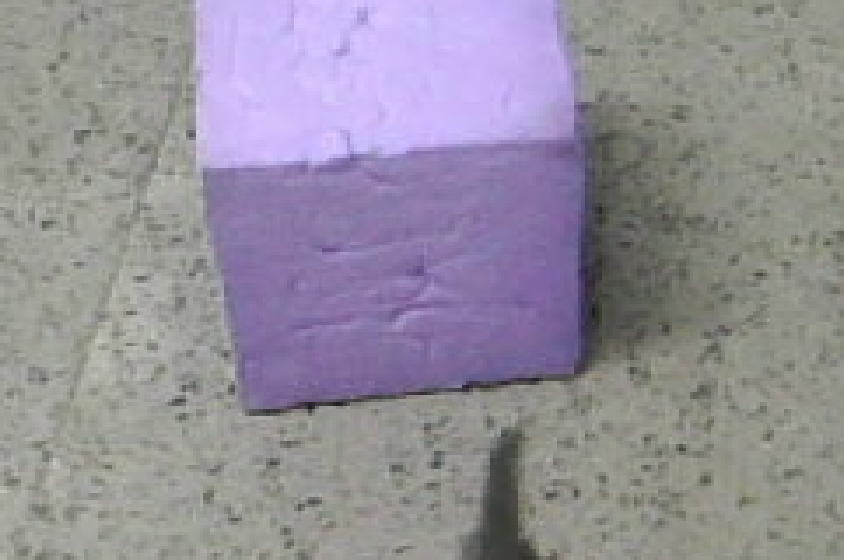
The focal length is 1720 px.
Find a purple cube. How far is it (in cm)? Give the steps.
Position in the image: (390, 138)
Endpoints: (200, 171), (580, 126)
Apparent size = sqrt((580 - 200)^2 + (171 - 126)^2) = 383 px
Actual size: about 5.7 cm
Depth = focal length * actual size / apparent size = 1720 * 5.7 / 383 = 25.6 cm
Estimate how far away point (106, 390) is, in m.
0.30
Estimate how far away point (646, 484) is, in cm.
28.2
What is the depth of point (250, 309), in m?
0.28
